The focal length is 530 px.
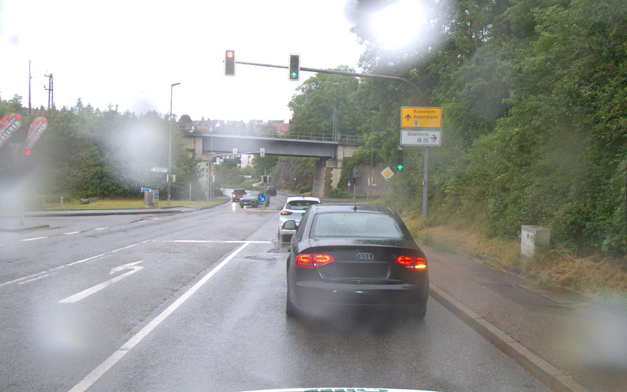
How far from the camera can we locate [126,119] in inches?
2725

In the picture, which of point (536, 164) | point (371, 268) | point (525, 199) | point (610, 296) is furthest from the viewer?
point (525, 199)

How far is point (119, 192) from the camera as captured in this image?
193ft

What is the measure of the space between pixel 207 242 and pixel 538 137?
9.90m

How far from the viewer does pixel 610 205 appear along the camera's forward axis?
918 cm

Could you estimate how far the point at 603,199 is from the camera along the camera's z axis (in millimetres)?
9511

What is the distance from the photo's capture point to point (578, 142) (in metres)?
10.4

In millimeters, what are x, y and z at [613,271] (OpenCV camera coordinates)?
(4911, 1245, 8791)

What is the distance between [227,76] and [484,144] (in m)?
9.70

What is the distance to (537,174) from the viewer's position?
12.4 meters

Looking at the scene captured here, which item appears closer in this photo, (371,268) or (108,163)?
(371,268)

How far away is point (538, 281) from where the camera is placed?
9.48 m

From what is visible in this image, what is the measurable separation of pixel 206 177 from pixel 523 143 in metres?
66.5

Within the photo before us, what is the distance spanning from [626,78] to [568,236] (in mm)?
3266

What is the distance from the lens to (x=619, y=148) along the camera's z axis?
983 centimetres

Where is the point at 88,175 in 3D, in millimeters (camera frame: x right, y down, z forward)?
(-24876, -1746, 57068)

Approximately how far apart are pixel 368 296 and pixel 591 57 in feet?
24.4

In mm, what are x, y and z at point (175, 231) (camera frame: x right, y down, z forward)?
(-5718, 1485, 21138)

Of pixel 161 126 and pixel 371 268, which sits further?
pixel 161 126

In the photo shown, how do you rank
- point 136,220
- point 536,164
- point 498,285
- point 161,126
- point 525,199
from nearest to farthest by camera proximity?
point 498,285 < point 536,164 < point 525,199 < point 136,220 < point 161,126

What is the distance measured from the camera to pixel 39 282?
907cm

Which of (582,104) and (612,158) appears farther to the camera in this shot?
(582,104)

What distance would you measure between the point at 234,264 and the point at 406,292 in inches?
250
